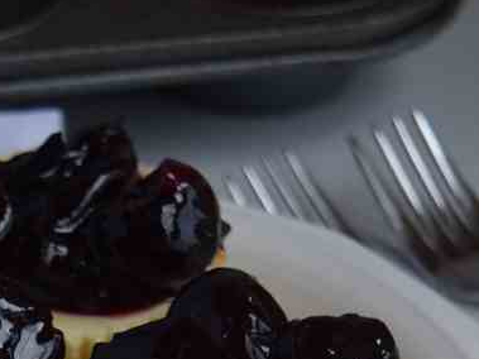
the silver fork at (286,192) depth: 564 millimeters
